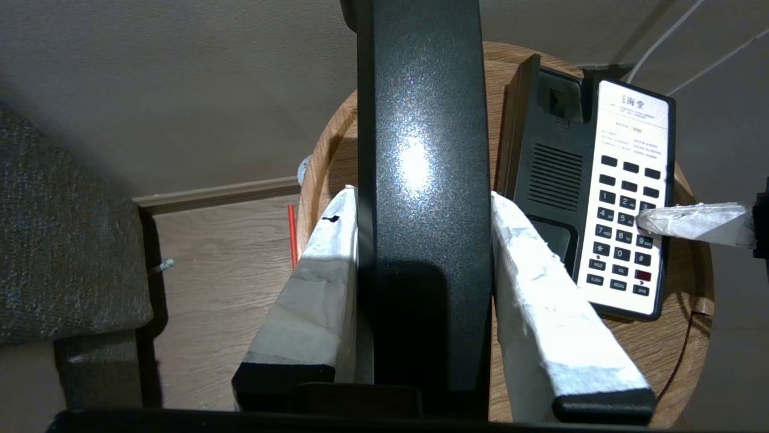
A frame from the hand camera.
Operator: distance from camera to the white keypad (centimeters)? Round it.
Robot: About 32 centimeters
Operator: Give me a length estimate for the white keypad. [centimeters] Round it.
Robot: About 19 centimeters
